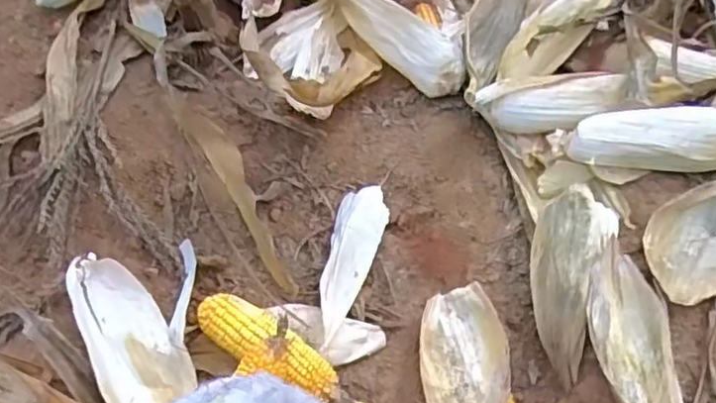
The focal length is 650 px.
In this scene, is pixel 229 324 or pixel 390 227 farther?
pixel 390 227

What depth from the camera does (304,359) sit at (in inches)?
24.41

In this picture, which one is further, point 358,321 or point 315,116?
point 315,116

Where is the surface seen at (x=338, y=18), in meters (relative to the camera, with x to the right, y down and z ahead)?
(-0.027, -0.251, 0.907)

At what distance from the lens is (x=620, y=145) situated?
0.720m

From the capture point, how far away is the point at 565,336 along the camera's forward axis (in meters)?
0.630

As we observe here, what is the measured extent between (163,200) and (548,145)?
449 mm

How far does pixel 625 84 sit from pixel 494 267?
26.0 centimetres

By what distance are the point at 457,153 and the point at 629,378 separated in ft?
1.099

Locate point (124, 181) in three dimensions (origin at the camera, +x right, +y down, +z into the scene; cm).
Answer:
(-25.5, -2.1, 71.9)

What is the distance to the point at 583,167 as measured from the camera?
2.441ft

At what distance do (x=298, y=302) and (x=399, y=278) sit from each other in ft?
0.376

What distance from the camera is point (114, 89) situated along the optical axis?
2.626 feet

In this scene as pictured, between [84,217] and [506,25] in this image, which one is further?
[506,25]

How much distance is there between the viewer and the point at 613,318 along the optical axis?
0.625 m

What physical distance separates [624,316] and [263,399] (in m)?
0.483

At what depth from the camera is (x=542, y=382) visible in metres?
0.656

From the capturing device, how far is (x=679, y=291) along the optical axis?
0.624 metres

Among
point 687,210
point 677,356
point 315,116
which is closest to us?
point 677,356

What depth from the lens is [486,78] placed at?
845 mm

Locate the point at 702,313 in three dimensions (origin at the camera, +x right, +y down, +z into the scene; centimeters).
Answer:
(33.4, 10.9, 62.5)

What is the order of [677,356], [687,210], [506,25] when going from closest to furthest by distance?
[677,356] < [687,210] < [506,25]

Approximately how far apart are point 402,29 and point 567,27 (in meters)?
0.200
